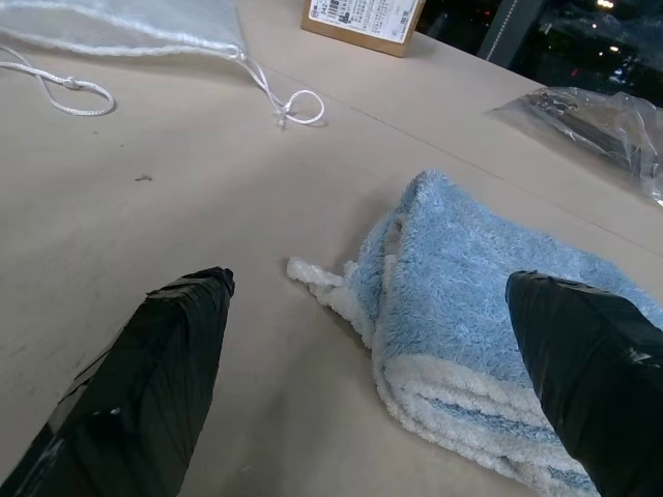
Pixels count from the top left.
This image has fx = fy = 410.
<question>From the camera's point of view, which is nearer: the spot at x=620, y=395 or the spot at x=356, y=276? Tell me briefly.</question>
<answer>The spot at x=620, y=395 is the nearer one.</answer>
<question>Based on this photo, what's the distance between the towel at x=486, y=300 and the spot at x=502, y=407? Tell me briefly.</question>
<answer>4.2 cm</answer>
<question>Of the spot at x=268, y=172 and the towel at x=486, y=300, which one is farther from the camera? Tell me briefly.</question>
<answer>The spot at x=268, y=172 is more distant.</answer>
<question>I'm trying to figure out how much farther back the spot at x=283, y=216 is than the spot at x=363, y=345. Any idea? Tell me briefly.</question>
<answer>The gap is 5.3 cm.</answer>
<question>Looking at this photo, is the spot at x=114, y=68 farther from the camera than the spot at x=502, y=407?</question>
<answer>yep</answer>
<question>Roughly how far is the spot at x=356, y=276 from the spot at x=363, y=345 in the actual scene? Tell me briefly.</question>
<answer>Best guess: 3.0 cm.</answer>
